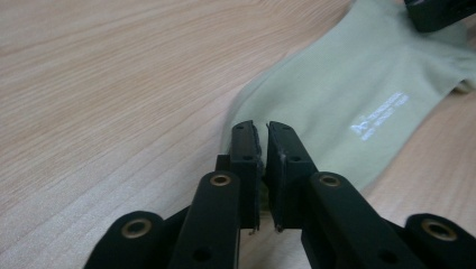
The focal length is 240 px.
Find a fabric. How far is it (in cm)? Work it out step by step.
Pixel: (354, 91)
Edges: (306, 48), (397, 149)
Apparent size = √((397 - 306)² + (149 - 48)²) = 136 px
True size ≈ 7.0 cm
Distance from the camera = focal length · true size / apparent size = 240 · 7.0 / 136 = 12.4 cm
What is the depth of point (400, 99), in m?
0.13
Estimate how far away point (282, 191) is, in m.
0.07
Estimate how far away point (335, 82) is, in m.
0.13
